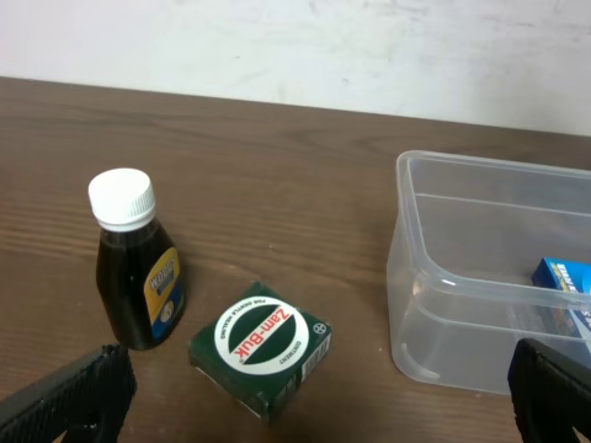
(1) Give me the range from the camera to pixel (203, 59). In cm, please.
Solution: Somewhere near 55.7 centimetres.
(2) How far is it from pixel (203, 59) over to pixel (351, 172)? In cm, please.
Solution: My estimate is 27.7 centimetres.
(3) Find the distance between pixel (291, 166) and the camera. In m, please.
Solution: Approximately 0.449 metres.
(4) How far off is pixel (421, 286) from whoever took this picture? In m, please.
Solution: The depth is 0.209 metres.
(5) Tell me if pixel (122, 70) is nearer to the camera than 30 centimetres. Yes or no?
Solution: no
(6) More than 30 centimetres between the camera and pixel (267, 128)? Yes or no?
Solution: yes
